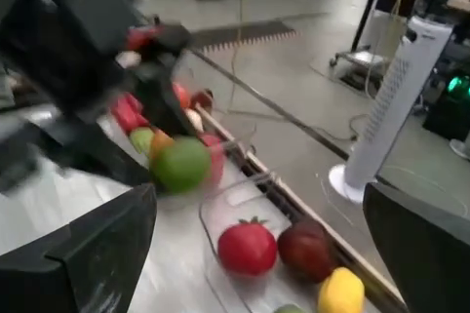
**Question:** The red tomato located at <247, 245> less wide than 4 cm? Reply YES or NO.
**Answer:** NO

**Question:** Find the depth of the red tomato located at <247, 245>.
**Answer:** 35.9 cm.

